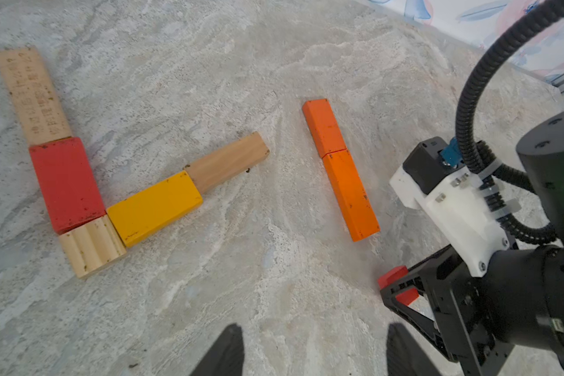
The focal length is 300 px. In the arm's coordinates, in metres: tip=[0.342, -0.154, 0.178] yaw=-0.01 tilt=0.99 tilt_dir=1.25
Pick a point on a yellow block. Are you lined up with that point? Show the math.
Yellow block: pixel (155, 207)
Spot straight below the gripper: (227, 326)
Offset right in the picture ≈ -0.066 m
Offset up in the picture ≈ 0.075 m
Picture right, in the arm's axes = (cos(yaw), sin(yaw)) = (cos(-0.01), sin(-0.01)) = (1.000, -0.010)
Picture up, in the arm's axes = (-sin(yaw), cos(yaw)) = (0.010, 1.000)
Move = offset right × picture right + offset up × picture up = -0.066 × (1.000, -0.010) + 0.075 × (0.010, 1.000) = (-0.065, 0.076) m
Target = tip + move = (0.342, -0.154) + (-0.065, 0.076) = (0.277, -0.078) m
Distance to move = √((-0.065)² + 0.076²) = 0.100 m
Lined up (within 0.02 m)? 0.100 ≥ 0.02, so no
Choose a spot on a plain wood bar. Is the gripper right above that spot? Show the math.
Plain wood bar: pixel (33, 95)
Spot straight below the gripper: (227, 326)
Offset right in the picture ≈ -0.159 m
Offset up in the picture ≈ 0.142 m
Picture right, in the arm's axes = (cos(yaw), sin(yaw)) = (cos(-0.01), sin(-0.01)) = (1.000, -0.010)
Picture up, in the arm's axes = (-sin(yaw), cos(yaw)) = (0.010, 1.000)
Move = offset right × picture right + offset up × picture up = -0.159 × (1.000, -0.010) + 0.142 × (0.010, 1.000) = (-0.158, 0.144) m
Target = tip + move = (0.342, -0.154) + (-0.158, 0.144) = (0.184, -0.010) m
Distance to move = √((-0.158)² + 0.144²) = 0.214 m
Lined up (within 0.02 m)? 0.214 ≥ 0.02, so no
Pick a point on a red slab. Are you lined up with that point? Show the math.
Red slab: pixel (65, 184)
Spot straight below the gripper: (227, 326)
Offset right in the picture ≈ -0.124 m
Offset up in the picture ≈ 0.083 m
Picture right, in the arm's axes = (cos(yaw), sin(yaw)) = (cos(-0.01), sin(-0.01)) = (1.000, -0.010)
Picture up, in the arm's axes = (-sin(yaw), cos(yaw)) = (0.010, 1.000)
Move = offset right × picture right + offset up × picture up = -0.124 × (1.000, -0.010) + 0.083 × (0.010, 1.000) = (-0.123, 0.084) m
Target = tip + move = (0.342, -0.154) + (-0.123, 0.084) = (0.219, -0.070) m
Distance to move = √((-0.123)² + 0.084²) = 0.149 m
Lined up (within 0.02 m)? 0.149 ≥ 0.02, so no
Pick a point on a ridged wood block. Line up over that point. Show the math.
Ridged wood block: pixel (92, 246)
Spot straight below the gripper: (227, 326)
Offset right in the picture ≈ -0.098 m
Offset up in the picture ≈ 0.046 m
Picture right, in the arm's axes = (cos(yaw), sin(yaw)) = (cos(-0.01), sin(-0.01)) = (1.000, -0.010)
Picture up, in the arm's axes = (-sin(yaw), cos(yaw)) = (0.010, 1.000)
Move = offset right × picture right + offset up × picture up = -0.098 × (1.000, -0.010) + 0.046 × (0.010, 1.000) = (-0.098, 0.047) m
Target = tip + move = (0.342, -0.154) + (-0.098, 0.047) = (0.244, -0.107) m
Distance to move = √((-0.098)² + 0.047²) = 0.109 m
Lined up already (within 0.02 m)? 0.109 ≥ 0.02, so no
